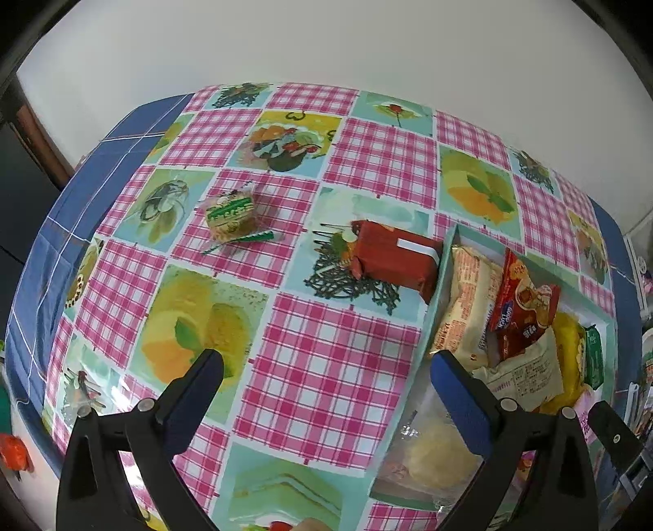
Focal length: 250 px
The red-brown packet @ (391,257) appears at a camera distance of 19.1 centimetres.
The scene depth at the small green-banded cake snack @ (232,216) is 20.9 centimetres.
The actual distance between the small green-banded cake snack @ (232,216) and the box @ (439,286) is close to 18.3 centimetres.
